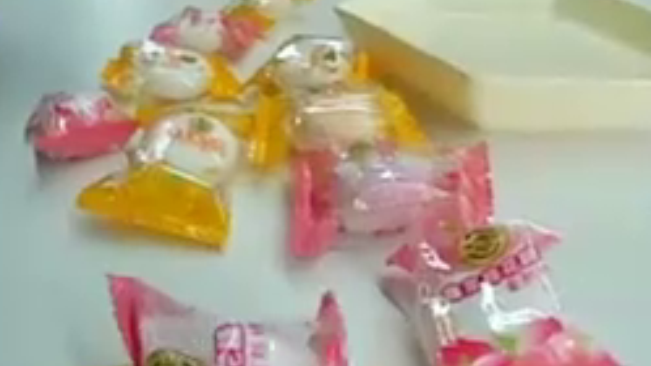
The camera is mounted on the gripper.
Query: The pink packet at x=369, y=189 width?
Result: From the image, the width of the pink packet at x=369, y=189 is estimated at 3 centimetres.
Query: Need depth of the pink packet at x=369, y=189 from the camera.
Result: The distance between the camera and the pink packet at x=369, y=189 comes out to 16 centimetres.
